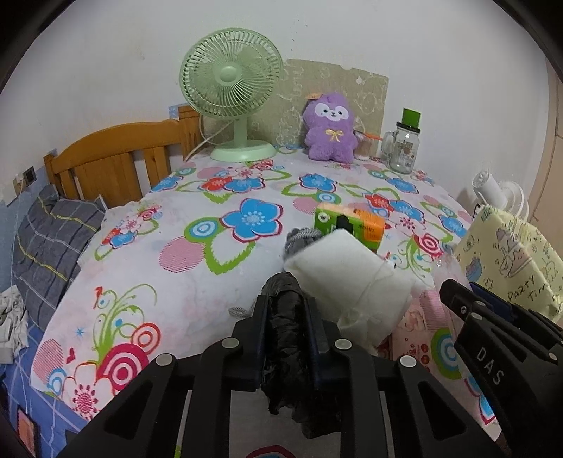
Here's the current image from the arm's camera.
Camera-to-pink packet located at (415,338) range? Answer: 14.9 cm.
When you look at this photo, can you tell me which of the two, the purple plush located at (329,129) or the white folded cloth pack located at (347,278), is positioned farther away from the camera that took it? Answer: The purple plush.
What distance is the green fan located at (231,95) from the camera at? Answer: 35.2 cm.
Would you say the spot at (342,142) sits under 70 cm away from the camera? Write 1 for yes and 0 for no. Answer: 1
Which has the larger depth value, the flowered tablecloth located at (183,247) or the orange-green tissue pack located at (348,222)? Answer: The flowered tablecloth.
Tell me if the wooden headboard located at (116,159) is nearer to the camera than 100 cm. Write 1 for yes and 0 for no. Answer: 1
does the crumpled black plastic bag located at (284,338) sit further than 18 cm away from the lens
Write 1 for yes and 0 for no. Answer: 0
Which is more close to camera, the spot at (131,189) or the spot at (242,91)? Answer: The spot at (242,91).
